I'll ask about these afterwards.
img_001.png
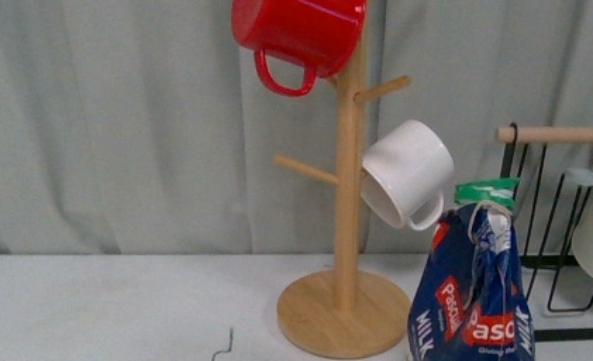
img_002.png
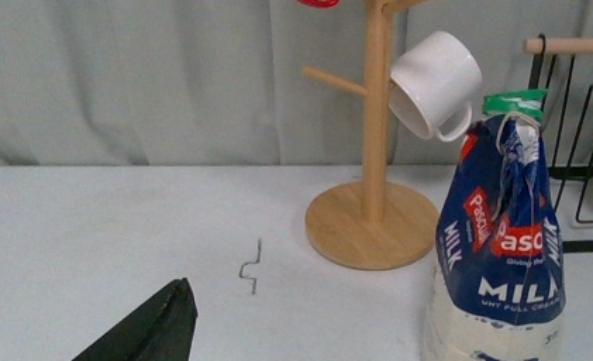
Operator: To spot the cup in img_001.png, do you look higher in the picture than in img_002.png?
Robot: No.
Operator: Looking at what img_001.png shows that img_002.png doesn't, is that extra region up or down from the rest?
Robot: Up.
